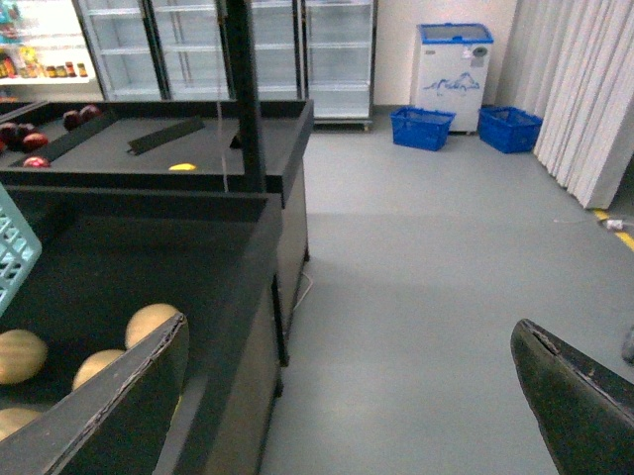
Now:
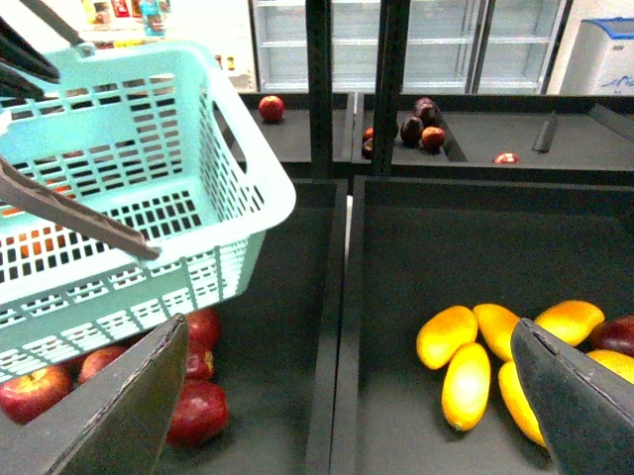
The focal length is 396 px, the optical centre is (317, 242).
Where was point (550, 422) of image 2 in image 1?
on the gripper
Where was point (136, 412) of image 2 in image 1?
on the gripper
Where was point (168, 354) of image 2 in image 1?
on the gripper
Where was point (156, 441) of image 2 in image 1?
on the gripper
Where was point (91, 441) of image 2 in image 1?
on the gripper
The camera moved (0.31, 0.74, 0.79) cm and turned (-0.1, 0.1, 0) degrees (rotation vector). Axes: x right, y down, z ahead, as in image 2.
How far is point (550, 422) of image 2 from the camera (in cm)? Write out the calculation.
Match in image 1: it moves with the camera, so can't triangulate
Depth ≈ 8.7 cm
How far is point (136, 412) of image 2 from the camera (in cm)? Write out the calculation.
Match in image 1: it moves with the camera, so can't triangulate
Depth ≈ 7.5 cm
